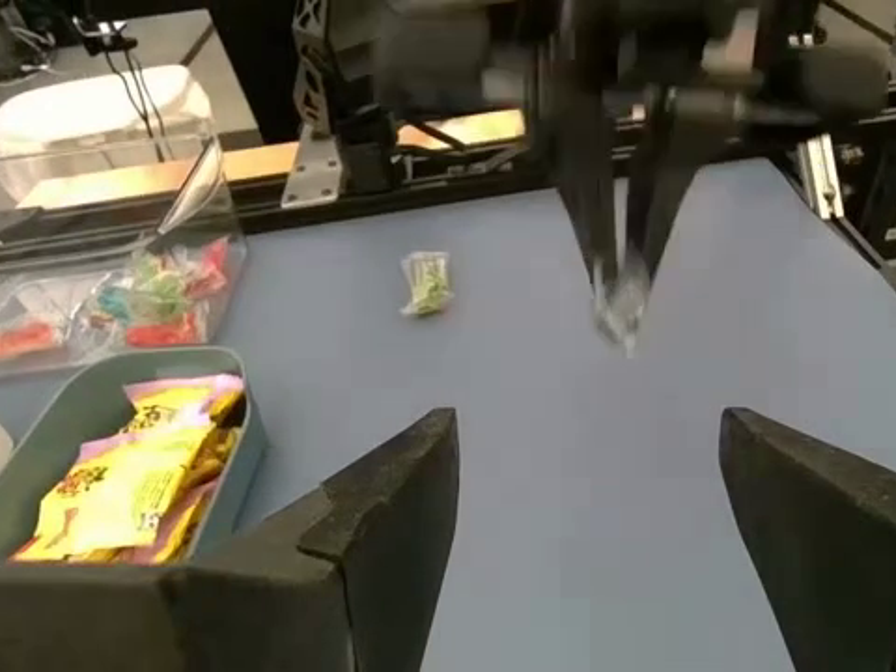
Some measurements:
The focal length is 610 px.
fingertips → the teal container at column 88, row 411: 35.2 cm
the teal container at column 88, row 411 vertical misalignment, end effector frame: down by 9.8 cm
